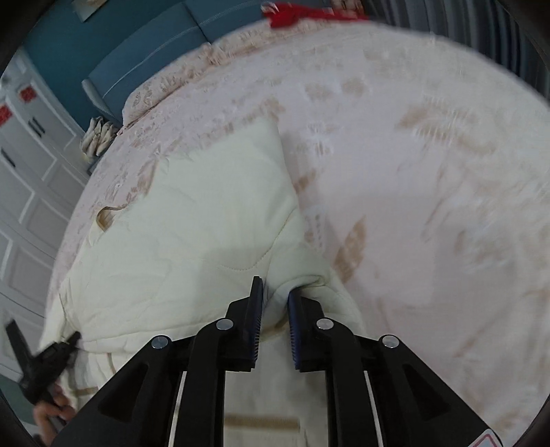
How far away does point (282, 280) sit from the point where this was shot? No need to be exact.
Approximately 120 mm
i need the depth for point (133, 133)
No need to be exact.
Approximately 757 mm
Where along the depth axis is point (284, 64), counting from the camera? No need to be exact.
Approximately 467 mm
Length of the straight line joining point (284, 64) and point (133, 133)? No need to be exact.
Approximately 751 mm
How far is point (282, 280) located from point (443, 269)? No need to be exact.
Approximately 117 mm
Which is further off, point (174, 195) or point (336, 275)?
Point (174, 195)
I'm wondering how far point (336, 275) is from point (191, 208). No need to be exact.
Approximately 145 mm
